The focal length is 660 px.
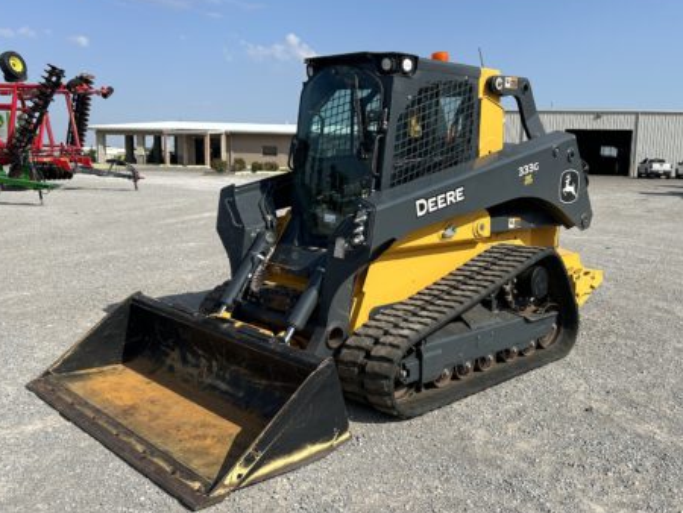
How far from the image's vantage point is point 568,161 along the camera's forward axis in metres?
5.53

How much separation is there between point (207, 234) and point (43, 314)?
5.61m

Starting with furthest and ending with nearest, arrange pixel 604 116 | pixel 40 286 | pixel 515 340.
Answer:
pixel 604 116 → pixel 40 286 → pixel 515 340

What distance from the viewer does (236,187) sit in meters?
5.41

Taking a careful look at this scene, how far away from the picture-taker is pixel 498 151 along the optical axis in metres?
5.23

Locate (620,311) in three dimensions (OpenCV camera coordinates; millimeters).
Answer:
(2897, 576, 6735)

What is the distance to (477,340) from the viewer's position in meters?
4.51

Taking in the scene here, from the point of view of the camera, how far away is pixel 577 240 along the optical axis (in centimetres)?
1155

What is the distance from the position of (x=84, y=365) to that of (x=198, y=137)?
4467cm

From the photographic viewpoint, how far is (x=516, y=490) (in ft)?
10.9

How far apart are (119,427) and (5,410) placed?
96cm

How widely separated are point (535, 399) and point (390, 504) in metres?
1.68

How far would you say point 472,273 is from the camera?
15.5 feet

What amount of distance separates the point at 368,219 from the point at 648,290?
16.5ft

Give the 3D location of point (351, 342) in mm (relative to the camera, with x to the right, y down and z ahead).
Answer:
(64, 524, 4079)

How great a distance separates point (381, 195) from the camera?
423 cm

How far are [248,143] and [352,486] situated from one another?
44.5m

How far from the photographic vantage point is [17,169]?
19.2m

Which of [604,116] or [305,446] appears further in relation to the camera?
[604,116]

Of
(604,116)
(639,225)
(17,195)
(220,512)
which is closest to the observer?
(220,512)

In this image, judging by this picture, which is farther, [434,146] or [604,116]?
[604,116]

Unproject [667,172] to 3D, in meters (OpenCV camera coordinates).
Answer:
(17.71, -4.59, 34.95)

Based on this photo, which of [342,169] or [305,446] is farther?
[342,169]
